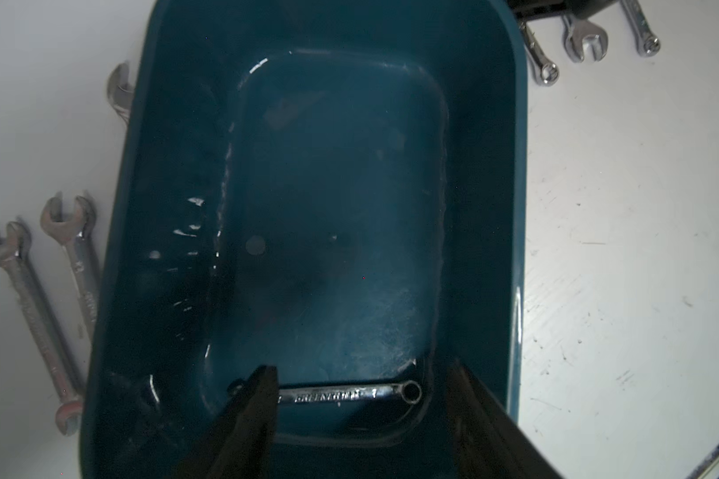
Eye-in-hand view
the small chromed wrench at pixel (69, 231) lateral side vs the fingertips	Left
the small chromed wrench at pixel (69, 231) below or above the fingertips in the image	Above
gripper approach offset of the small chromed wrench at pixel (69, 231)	9.1 centimetres
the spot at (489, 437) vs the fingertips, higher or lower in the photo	Lower
